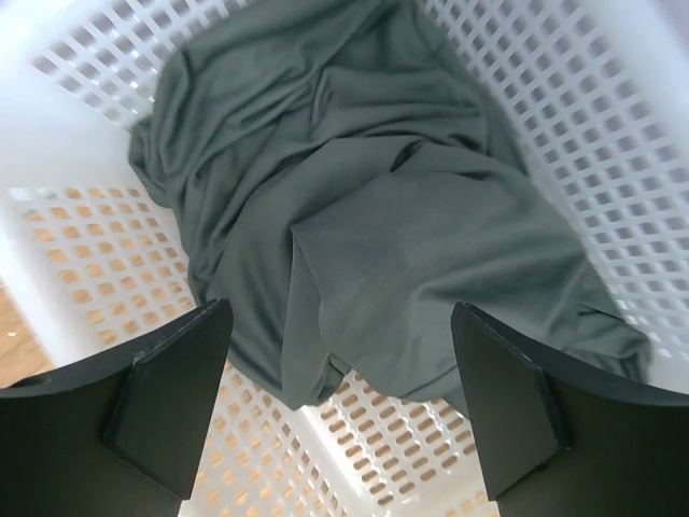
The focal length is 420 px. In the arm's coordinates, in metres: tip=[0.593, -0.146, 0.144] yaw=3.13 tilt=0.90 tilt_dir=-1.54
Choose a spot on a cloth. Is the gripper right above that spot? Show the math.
Cloth: pixel (346, 185)
Going straight down, the gripper lands at: (346, 297)
Gap right in the picture ≈ -0.002 m
Gap up in the picture ≈ 0.058 m
Picture right, in the arm's axes = (cos(yaw), sin(yaw)) = (cos(3.13), sin(3.13)) = (-1.000, 0.012)
Picture up, in the arm's axes = (-sin(yaw), cos(yaw)) = (-0.012, -1.000)
Move = gap right × picture right + gap up × picture up = -0.002 × (-1.000, 0.012) + 0.058 × (-0.012, -1.000) = (0.001, -0.058) m
Target = tip + move = (0.593, -0.146) + (0.001, -0.058) = (0.594, -0.204) m
Length of the move = √(0.001² + (-0.058)²) = 0.058 m
Lined up (within 0.02 m)? 0.058 ≥ 0.02, so no
